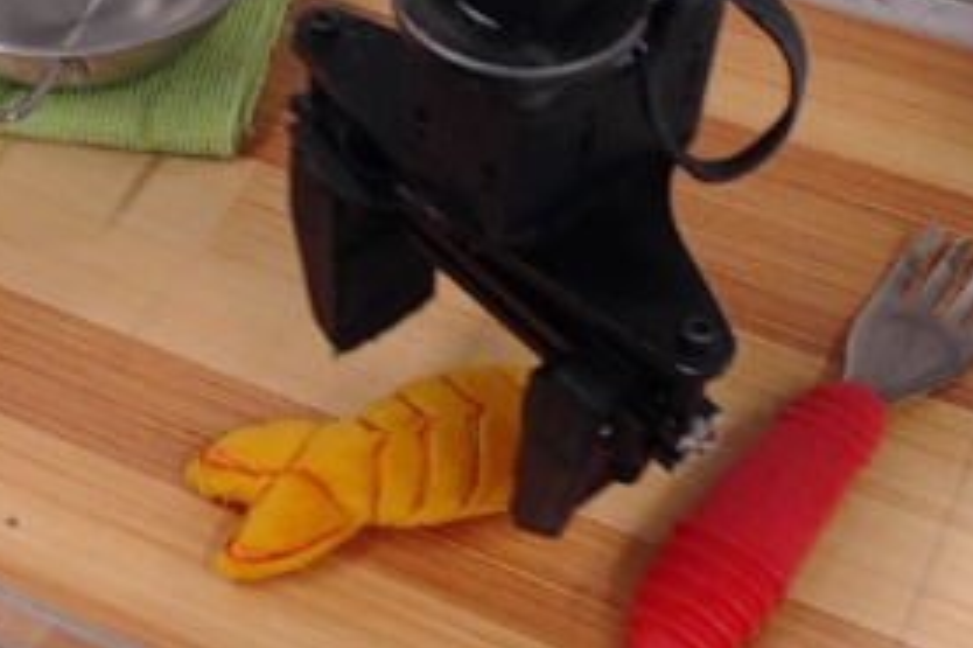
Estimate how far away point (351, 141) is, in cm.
38.5
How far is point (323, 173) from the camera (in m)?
0.383
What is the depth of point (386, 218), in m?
0.400
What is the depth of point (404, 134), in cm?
35.7
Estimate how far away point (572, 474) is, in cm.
36.2
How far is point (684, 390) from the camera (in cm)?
34.3
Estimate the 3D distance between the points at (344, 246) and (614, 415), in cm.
6.8
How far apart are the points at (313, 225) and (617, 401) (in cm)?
7.4
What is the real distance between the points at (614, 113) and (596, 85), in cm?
1.1
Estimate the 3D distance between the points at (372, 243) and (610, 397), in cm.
7.0
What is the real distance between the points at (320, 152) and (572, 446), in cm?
7.1
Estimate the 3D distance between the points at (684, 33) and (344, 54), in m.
0.065
